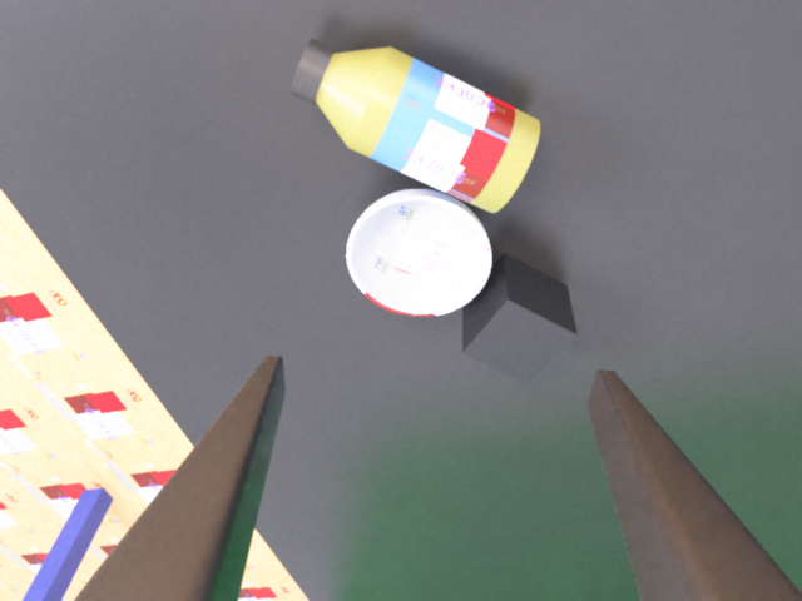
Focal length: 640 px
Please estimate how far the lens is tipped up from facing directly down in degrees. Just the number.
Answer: 38
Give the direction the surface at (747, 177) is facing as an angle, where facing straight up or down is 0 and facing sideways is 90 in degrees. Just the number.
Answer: 0
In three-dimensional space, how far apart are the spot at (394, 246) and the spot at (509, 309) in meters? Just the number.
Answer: 0.087
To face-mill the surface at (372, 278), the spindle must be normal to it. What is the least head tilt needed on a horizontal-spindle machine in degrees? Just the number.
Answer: 20
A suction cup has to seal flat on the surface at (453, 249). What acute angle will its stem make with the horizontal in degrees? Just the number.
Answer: 90
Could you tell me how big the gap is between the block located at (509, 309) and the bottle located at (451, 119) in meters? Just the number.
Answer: 0.052
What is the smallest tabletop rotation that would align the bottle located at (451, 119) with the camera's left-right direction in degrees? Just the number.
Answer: 24
